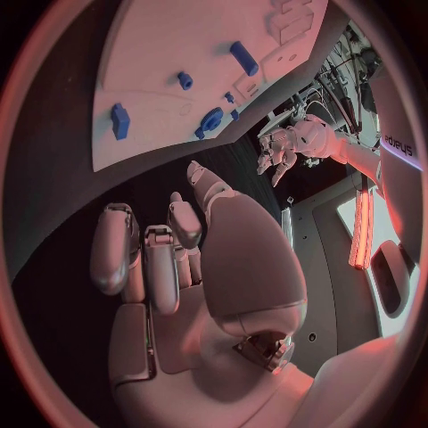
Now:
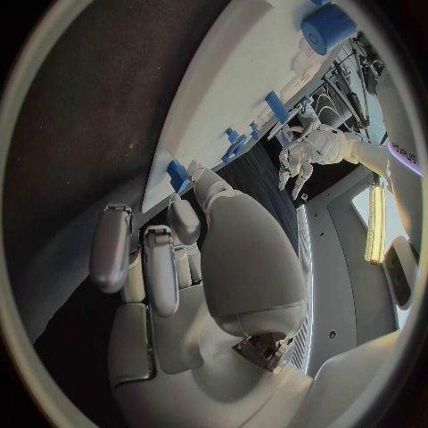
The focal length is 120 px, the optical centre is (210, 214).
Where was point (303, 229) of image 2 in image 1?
[287, 230]
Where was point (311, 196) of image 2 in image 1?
[297, 200]
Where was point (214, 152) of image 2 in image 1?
[179, 117]
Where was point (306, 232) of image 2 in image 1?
[289, 233]
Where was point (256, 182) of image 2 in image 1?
[242, 178]
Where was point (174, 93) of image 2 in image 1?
[109, 26]
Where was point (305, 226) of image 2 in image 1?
[289, 228]
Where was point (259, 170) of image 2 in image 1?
[246, 167]
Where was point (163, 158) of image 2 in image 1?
[103, 98]
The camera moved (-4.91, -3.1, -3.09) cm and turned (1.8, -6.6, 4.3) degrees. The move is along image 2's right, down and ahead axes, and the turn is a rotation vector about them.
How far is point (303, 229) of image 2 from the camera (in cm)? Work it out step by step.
Same point in image 1: (287, 230)
Lens distortion: too large to triangulate
Depth: about 205.9 cm
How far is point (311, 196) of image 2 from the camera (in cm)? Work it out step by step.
Same point in image 1: (297, 200)
Lens distortion: too large to triangulate
Depth: about 251.0 cm
